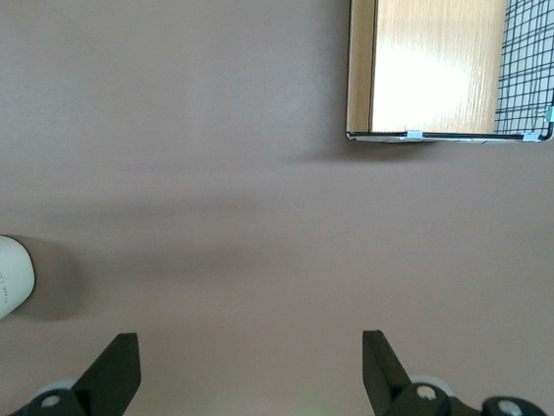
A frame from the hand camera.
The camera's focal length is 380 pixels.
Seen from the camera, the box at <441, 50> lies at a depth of 442 millimeters.
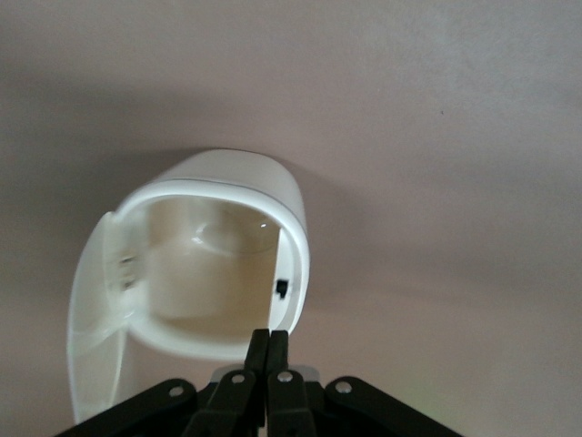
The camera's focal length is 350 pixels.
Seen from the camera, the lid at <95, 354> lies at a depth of 215 millimeters.
